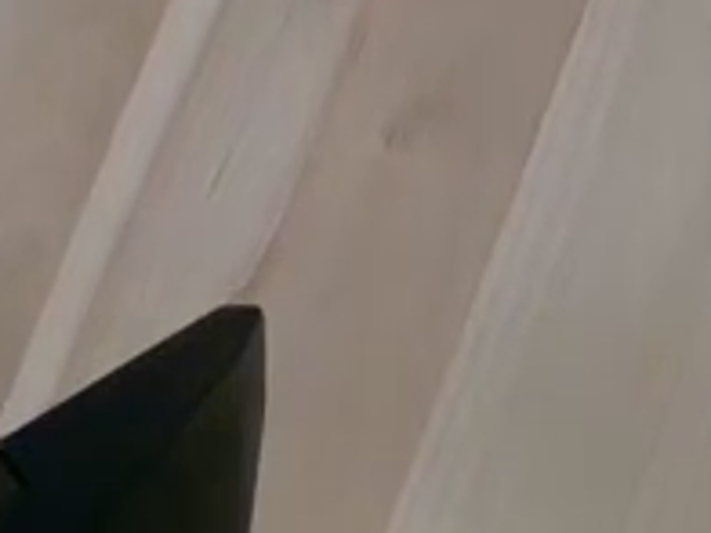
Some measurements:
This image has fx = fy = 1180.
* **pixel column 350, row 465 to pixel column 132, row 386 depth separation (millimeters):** 177
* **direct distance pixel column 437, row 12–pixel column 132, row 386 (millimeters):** 193
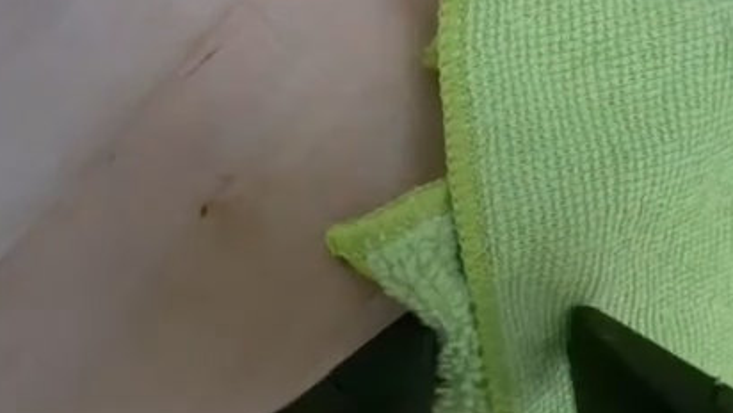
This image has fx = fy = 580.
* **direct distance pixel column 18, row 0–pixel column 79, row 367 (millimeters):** 47
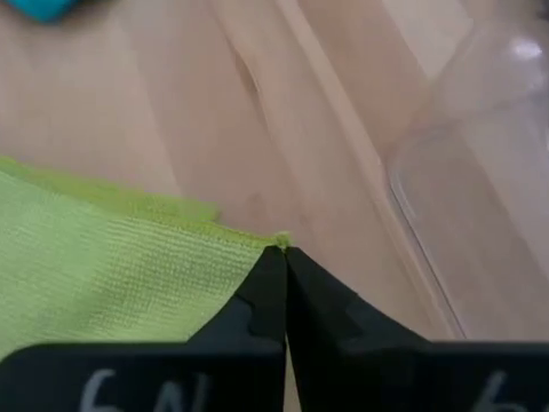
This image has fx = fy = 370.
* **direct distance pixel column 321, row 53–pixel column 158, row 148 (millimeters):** 100
